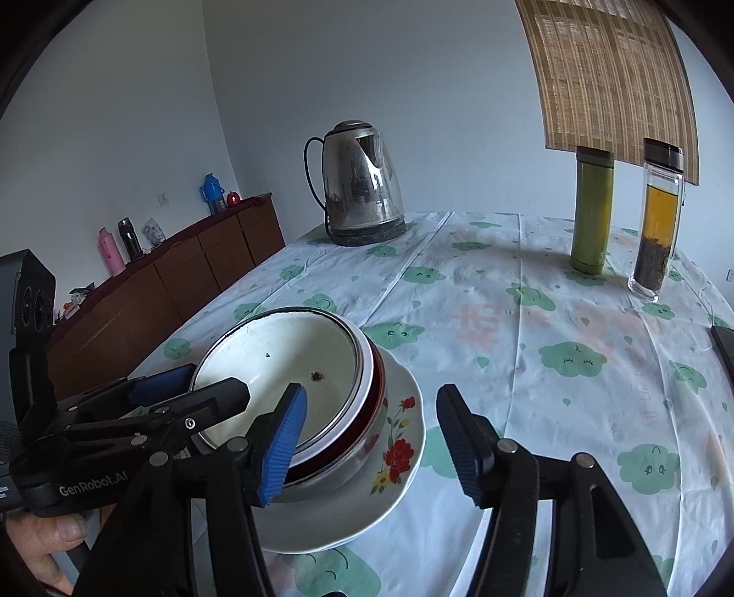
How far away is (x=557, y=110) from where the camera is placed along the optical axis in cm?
99.4

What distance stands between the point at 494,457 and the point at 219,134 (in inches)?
116.75

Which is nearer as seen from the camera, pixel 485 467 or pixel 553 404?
pixel 485 467

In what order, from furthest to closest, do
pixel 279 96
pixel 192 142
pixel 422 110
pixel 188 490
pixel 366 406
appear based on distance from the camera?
pixel 192 142 > pixel 279 96 > pixel 422 110 > pixel 366 406 > pixel 188 490

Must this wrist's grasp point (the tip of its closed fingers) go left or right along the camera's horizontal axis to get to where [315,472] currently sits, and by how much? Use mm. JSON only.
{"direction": "left", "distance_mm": 25}

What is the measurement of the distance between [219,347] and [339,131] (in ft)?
1.534

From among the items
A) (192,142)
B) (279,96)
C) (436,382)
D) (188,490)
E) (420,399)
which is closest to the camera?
(188,490)

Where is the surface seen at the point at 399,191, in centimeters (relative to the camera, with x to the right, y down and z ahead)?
(6.0, -25.4, 53.5)

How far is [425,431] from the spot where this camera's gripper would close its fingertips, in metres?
0.046

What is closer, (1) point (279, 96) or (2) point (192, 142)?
(1) point (279, 96)

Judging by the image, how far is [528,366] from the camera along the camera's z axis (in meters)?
0.222

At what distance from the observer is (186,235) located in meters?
1.676

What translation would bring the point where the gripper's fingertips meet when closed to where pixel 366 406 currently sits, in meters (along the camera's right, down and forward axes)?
(-0.003, 0.006, 0.001)

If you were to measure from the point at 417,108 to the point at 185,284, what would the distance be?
1.895 meters

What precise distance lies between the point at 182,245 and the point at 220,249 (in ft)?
1.104

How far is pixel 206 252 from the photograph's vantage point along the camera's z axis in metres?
1.759

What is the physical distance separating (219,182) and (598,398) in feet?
8.866

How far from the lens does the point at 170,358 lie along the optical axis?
1.095ft

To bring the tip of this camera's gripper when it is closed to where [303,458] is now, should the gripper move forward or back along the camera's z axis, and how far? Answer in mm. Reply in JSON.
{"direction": "back", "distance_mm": 22}

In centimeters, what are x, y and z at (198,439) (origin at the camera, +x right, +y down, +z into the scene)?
(-9.2, 6.6, 12.1)

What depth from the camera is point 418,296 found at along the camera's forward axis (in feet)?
1.139

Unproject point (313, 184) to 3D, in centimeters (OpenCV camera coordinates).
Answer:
(-43.5, -101.7, 198.9)

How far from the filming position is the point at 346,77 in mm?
1344

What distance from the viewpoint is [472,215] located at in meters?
0.591

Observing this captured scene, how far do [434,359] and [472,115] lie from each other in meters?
1.621

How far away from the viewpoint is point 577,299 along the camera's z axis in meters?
0.279

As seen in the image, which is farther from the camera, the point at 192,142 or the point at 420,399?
the point at 192,142
